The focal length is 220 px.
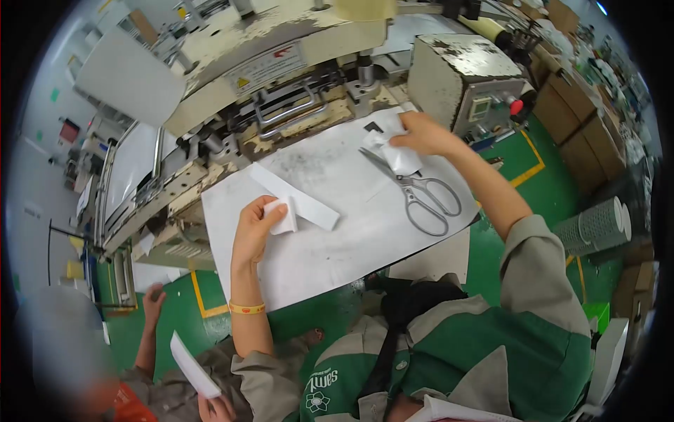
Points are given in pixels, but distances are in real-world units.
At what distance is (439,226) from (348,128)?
0.264 m

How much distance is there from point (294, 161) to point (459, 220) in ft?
1.097

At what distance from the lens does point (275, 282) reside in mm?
365

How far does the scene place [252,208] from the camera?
1.035 feet

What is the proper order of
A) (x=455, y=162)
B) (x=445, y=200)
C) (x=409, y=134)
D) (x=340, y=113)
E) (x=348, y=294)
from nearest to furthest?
(x=455, y=162) → (x=409, y=134) → (x=445, y=200) → (x=340, y=113) → (x=348, y=294)

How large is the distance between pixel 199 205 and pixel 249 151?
20.8cm

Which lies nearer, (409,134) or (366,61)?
(409,134)

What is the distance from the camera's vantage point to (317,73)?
1.178 ft

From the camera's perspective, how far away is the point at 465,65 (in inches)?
9.66

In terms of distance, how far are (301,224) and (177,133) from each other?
0.299 m

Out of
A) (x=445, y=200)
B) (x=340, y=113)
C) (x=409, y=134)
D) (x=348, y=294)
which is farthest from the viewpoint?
(x=348, y=294)

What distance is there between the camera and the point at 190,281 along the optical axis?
4.612 feet

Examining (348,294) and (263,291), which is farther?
(348,294)

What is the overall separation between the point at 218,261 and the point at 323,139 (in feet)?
1.089

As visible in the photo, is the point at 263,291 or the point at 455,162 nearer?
the point at 455,162

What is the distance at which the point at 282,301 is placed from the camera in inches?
13.81

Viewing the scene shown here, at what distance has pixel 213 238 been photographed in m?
0.398

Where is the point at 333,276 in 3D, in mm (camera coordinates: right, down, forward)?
(-8, 107, 351)

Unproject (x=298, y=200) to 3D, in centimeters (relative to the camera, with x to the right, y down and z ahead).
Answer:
(-6.1, -1.8, 32.6)

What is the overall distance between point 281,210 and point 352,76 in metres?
0.365

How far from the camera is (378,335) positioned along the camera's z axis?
28.9cm

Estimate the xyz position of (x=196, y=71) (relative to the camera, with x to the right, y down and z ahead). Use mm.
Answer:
(-254, -252, 262)

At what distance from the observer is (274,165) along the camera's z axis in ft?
1.390
